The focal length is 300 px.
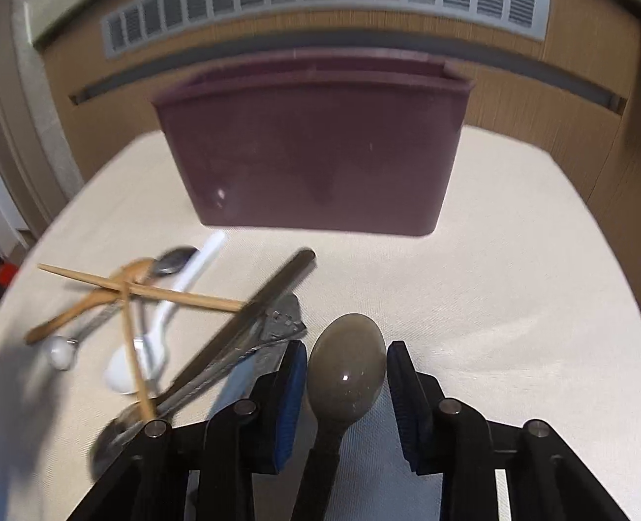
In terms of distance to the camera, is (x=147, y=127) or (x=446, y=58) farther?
(x=147, y=127)

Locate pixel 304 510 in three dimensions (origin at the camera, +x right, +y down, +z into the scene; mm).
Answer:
(-9, 96, 87)

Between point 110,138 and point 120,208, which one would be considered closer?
point 120,208

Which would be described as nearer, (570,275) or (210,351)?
(210,351)

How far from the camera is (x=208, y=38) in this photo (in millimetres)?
286

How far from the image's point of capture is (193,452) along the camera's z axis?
0.210 feet

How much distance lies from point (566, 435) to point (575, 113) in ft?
1.215

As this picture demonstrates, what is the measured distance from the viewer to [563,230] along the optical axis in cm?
19.2

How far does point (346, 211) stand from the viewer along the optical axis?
0.618ft

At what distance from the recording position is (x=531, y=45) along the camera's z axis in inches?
8.36

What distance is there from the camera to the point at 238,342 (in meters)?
0.143

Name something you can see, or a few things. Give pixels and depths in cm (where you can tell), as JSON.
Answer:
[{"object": "white spoon", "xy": [161, 327], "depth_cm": 16.1}, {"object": "dark flat handle", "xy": [259, 302], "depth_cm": 15.7}, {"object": "purple utensil holder", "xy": [314, 150], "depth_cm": 15.8}, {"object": "beige table", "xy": [520, 283], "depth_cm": 16.3}, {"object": "wooden spoon", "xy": [82, 305]}, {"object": "grey spoon", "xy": [348, 371]}]

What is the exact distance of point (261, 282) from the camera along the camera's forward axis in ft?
0.587

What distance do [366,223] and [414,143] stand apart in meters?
0.064

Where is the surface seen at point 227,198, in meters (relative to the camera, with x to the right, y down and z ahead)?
(-0.063, -0.042, 0.196)

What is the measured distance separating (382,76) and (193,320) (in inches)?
6.44

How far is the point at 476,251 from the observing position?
184 millimetres

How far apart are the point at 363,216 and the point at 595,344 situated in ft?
0.578
